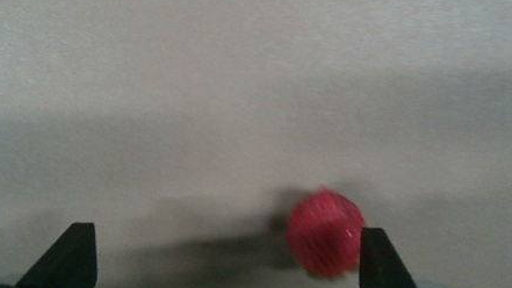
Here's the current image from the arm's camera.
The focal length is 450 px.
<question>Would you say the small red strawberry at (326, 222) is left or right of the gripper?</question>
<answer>right</answer>
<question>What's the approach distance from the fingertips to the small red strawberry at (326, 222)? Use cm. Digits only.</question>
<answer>0.7</answer>
